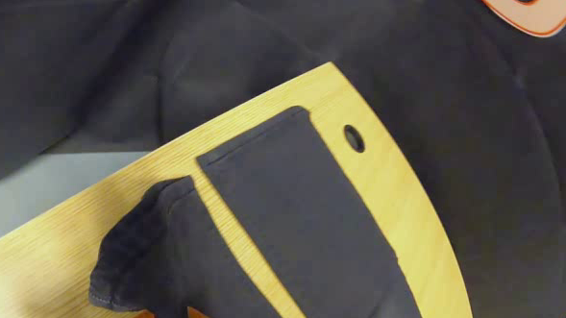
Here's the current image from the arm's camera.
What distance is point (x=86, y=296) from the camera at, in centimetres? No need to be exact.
19 cm
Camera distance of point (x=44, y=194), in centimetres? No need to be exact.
67 cm
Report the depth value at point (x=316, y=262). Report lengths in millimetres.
351 mm
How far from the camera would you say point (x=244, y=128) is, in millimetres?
376 mm
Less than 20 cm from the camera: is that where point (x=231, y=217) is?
no
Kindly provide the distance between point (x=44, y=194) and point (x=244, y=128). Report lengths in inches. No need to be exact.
28 in
